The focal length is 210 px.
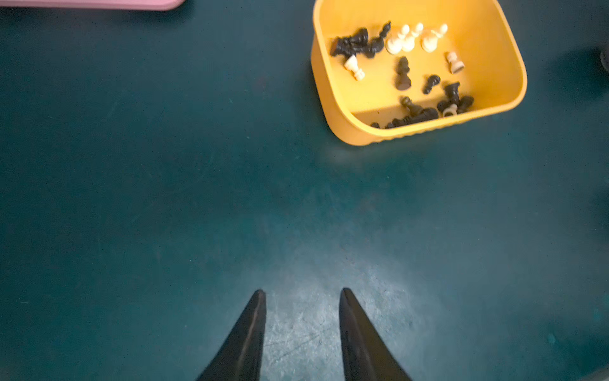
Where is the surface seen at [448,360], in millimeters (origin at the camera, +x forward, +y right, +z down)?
(239, 165, 184)

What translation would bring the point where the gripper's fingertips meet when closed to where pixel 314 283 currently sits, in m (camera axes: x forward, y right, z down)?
(0.133, 0.013, 0.047)

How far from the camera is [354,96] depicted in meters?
0.272

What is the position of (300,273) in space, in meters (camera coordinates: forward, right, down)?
(0.227, -0.002, 0.087)

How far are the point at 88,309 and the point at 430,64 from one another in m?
0.472

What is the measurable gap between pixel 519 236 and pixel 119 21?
0.548 meters

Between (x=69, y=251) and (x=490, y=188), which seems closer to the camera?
(x=69, y=251)

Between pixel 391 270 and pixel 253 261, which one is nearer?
pixel 253 261

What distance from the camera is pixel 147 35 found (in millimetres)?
240

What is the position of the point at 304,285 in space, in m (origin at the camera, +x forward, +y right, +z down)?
(0.226, 0.002, 0.099)

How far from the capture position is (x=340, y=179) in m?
0.253

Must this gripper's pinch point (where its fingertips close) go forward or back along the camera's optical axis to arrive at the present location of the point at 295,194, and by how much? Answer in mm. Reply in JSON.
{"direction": "forward", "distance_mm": 146}

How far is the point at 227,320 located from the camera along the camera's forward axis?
0.208 meters

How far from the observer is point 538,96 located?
1.088ft

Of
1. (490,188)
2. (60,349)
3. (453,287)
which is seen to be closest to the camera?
(60,349)

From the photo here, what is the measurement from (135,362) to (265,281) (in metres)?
0.129

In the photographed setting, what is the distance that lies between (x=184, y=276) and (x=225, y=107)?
0.569ft

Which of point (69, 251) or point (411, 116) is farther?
point (411, 116)

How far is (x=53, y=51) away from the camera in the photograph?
0.220 m

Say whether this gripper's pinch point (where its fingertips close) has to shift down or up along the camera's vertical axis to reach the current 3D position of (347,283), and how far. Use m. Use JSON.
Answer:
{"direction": "down", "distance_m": 0.049}

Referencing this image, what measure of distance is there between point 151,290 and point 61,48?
0.253 m

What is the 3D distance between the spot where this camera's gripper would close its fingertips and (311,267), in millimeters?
139

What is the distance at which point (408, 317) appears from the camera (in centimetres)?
23.9

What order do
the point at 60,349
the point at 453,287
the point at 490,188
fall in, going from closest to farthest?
the point at 60,349
the point at 453,287
the point at 490,188

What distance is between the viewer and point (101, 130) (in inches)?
8.52

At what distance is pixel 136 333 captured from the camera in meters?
0.194

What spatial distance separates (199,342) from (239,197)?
0.438 feet
